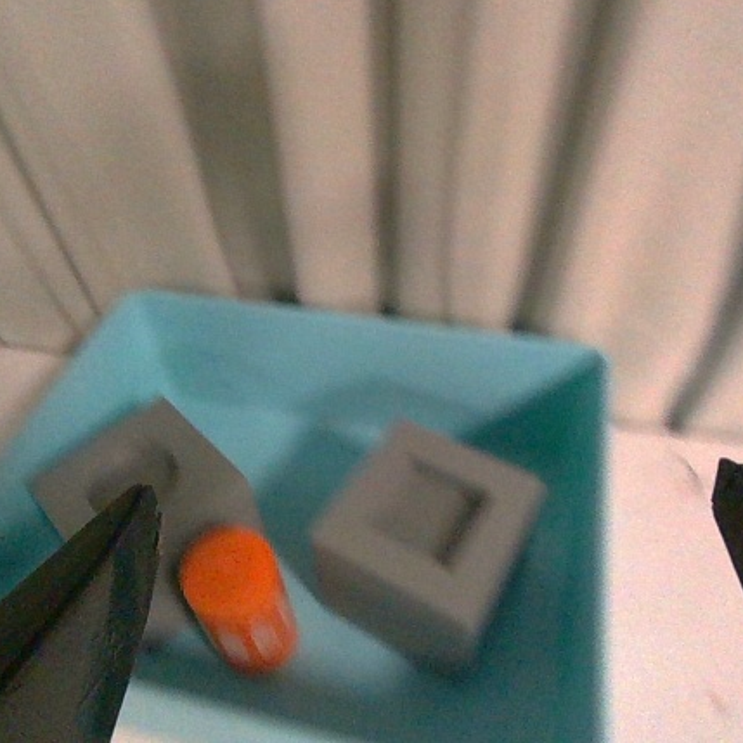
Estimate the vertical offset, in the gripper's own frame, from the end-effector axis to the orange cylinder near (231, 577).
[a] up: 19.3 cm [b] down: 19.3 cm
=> [b] down: 19.3 cm
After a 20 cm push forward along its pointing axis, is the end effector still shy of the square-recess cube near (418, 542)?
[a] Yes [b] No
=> [b] No
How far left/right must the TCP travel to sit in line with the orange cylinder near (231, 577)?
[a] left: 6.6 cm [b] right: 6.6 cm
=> [a] left: 6.6 cm
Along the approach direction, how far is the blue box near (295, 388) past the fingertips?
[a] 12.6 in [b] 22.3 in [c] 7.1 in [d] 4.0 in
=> [a] 12.6 in
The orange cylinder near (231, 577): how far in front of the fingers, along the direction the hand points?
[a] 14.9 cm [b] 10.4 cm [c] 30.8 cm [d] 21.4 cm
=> [a] 14.9 cm
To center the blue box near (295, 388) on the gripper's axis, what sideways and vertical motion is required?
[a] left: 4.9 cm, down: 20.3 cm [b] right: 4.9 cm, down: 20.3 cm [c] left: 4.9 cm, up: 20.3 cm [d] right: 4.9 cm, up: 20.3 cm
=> [a] left: 4.9 cm, down: 20.3 cm
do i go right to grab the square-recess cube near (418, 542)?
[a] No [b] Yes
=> [b] Yes
